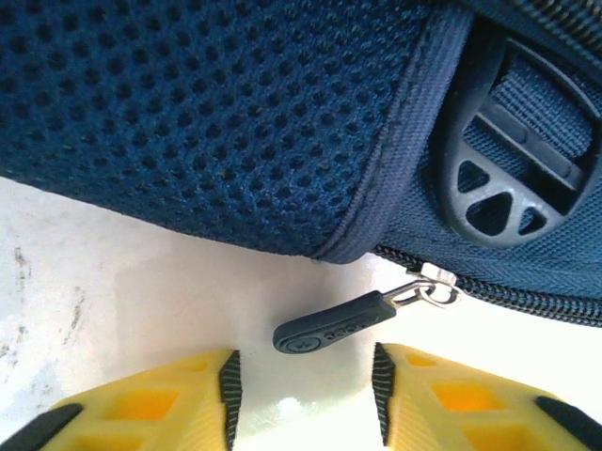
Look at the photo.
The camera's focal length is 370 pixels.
Taking depth into account, what's the distance between pixel (x=196, y=302) and pixel (x=478, y=43) (centimetres)? Best guess: 8.0 cm.
I need to know which is nearer the camera, pixel (x=347, y=307) or pixel (x=478, y=43). I'd say pixel (x=478, y=43).
How far would I have to move to get from pixel (x=515, y=367) to pixel (x=102, y=409) in a straight line (centimetres)? Straight line: 10.9 cm.
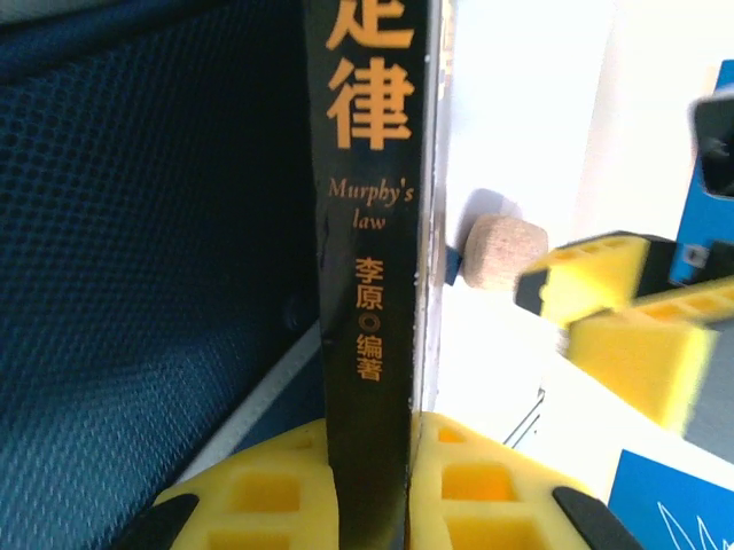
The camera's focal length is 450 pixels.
Taking depth into account, what's the distance between pixel (x=591, y=244) and pixel (x=551, y=67) (centimetres)? Best guess: 28.9 cm.
I need to know which is nearer the camera, pixel (x=278, y=47) or pixel (x=710, y=521). I'd say pixel (x=278, y=47).
How far would I have to move to get from pixel (x=710, y=521) to pixel (x=278, y=47) in a straight line (centimetres)? Straight line: 78.0 cm.
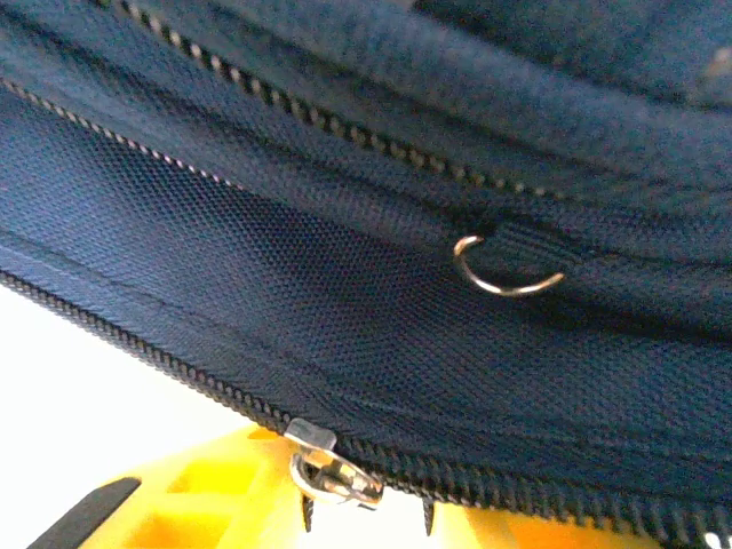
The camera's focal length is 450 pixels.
Taking depth into account, what's the distance between pixel (x=41, y=395) and pixel (x=392, y=205) (centimetres)? Best guess: 10.8 cm.
I need to know which is nearer the camera, pixel (x=307, y=286) or pixel (x=41, y=395). I'd say pixel (x=307, y=286).
How far would I have to move to get from pixel (x=86, y=264) to pixel (x=307, y=286) in a straight line (centimetres)? Straight line: 3.3 cm.
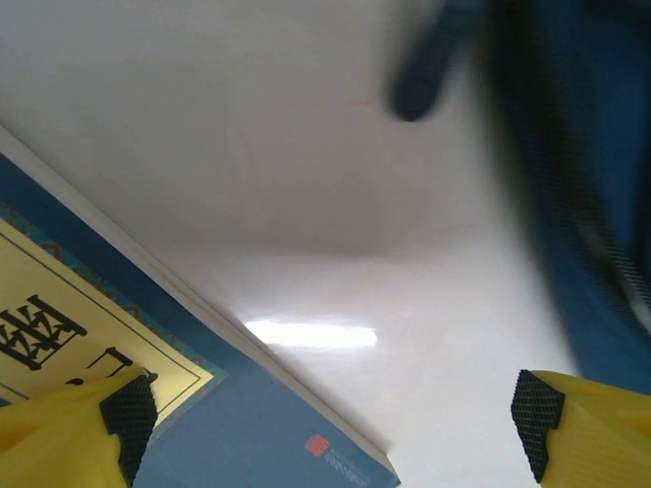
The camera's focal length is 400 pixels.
Taking depth into account, what's the distance between pixel (x=335, y=343) and pixel (x=388, y=260) (centimetres)? Best guess: 2.9 cm.
I need to know which is nearer the camera, pixel (x=387, y=74) or pixel (x=313, y=419). I'd say pixel (x=387, y=74).
How far would I have to move to get from pixel (x=171, y=297) to pixel (x=61, y=355) in a straight line (centimetres)? Straight line: 2.7 cm.
